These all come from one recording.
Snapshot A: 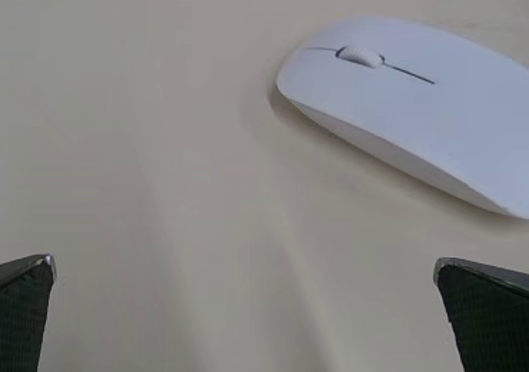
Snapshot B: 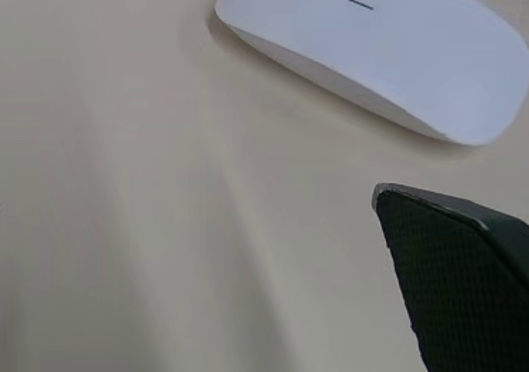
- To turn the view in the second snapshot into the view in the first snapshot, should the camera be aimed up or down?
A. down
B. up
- B
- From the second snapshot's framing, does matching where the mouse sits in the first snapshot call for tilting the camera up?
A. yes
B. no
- A
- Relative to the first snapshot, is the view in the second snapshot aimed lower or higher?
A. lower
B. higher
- A
